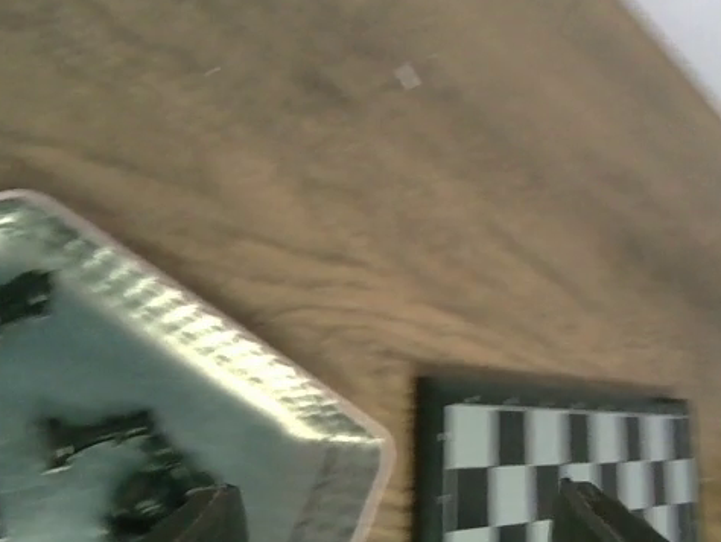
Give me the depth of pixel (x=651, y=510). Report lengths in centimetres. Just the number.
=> 40
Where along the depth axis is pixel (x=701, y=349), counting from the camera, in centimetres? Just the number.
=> 51
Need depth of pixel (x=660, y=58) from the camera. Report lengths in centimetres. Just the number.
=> 57
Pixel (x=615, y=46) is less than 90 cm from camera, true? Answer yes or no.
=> yes
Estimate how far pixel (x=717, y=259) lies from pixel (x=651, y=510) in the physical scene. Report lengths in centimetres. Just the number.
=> 28
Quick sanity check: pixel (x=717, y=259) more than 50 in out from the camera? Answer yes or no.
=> no
